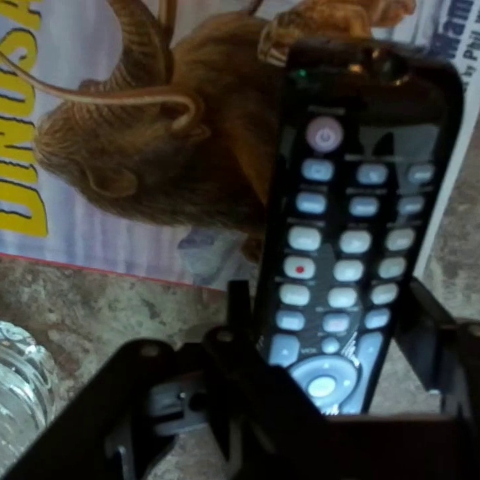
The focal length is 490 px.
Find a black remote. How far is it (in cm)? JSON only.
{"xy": [373, 95], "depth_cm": 12.6}
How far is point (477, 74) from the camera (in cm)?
18.0
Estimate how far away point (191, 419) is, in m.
0.119
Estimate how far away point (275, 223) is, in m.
0.140
